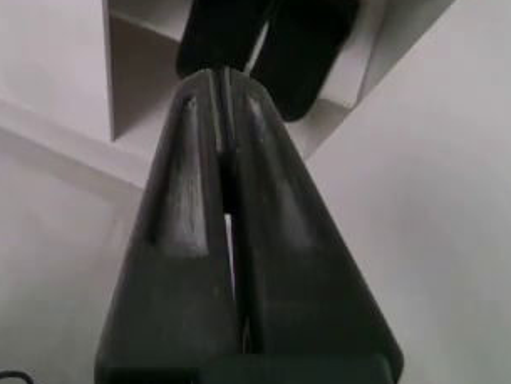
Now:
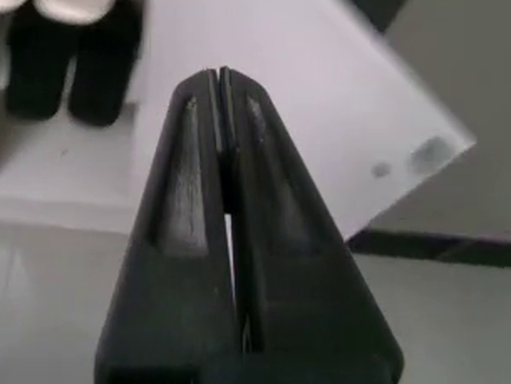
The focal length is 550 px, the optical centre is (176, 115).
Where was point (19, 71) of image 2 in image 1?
[199, 26]
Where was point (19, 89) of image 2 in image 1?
[194, 47]
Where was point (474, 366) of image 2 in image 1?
out of view
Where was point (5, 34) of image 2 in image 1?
out of view
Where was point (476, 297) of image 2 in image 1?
out of view
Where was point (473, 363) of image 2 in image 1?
out of view
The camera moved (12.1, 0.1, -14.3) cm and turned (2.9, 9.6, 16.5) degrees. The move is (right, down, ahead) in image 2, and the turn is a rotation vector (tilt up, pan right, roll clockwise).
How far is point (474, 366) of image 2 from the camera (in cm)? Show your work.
In image 1: out of view, so can't triangulate
Estimated depth ≈ 105.7 cm
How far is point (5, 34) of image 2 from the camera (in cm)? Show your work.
In image 1: out of view, so can't triangulate
Estimated depth ≈ 81.3 cm
